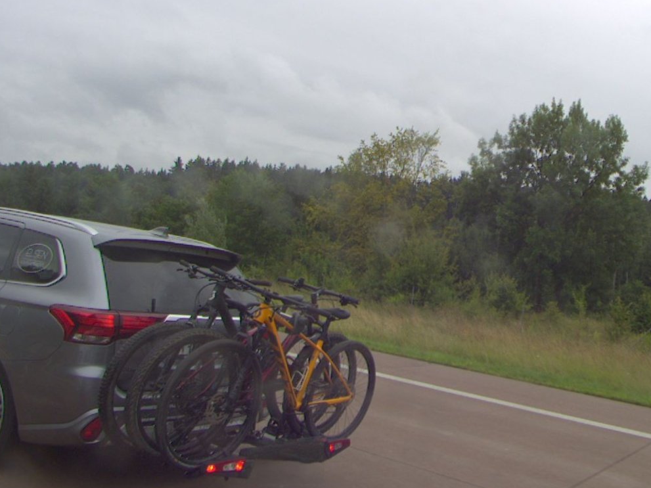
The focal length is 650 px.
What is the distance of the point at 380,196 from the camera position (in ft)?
147

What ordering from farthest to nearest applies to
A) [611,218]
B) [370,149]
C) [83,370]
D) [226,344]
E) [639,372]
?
1. [370,149]
2. [611,218]
3. [639,372]
4. [83,370]
5. [226,344]

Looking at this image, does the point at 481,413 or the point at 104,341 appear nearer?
the point at 104,341

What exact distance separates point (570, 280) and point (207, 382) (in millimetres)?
37432

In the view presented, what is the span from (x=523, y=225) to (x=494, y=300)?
14.4m

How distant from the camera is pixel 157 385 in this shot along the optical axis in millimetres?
3286

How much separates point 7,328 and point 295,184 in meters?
68.7

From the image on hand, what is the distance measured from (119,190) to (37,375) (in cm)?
6674

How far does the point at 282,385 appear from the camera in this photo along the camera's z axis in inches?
126

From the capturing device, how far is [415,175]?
156 feet

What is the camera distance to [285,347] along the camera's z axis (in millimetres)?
3238

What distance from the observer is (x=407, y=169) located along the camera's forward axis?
51.5 metres

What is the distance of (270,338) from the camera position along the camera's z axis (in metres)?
3.25

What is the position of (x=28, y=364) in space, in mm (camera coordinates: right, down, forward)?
(-1748, 704, 4224)

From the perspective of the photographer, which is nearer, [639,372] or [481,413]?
[481,413]

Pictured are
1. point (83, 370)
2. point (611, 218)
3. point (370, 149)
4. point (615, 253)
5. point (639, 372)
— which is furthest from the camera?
point (370, 149)

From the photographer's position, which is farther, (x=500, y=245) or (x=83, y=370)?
(x=500, y=245)

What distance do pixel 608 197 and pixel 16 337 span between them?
138ft

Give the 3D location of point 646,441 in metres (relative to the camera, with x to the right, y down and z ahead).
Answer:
(3.95, 2.34, 7.38)

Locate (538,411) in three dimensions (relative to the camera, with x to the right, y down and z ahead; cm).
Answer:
(299, 226, 868)

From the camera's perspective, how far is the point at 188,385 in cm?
324

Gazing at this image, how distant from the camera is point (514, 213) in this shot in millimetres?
36744

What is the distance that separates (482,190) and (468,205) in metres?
1.53
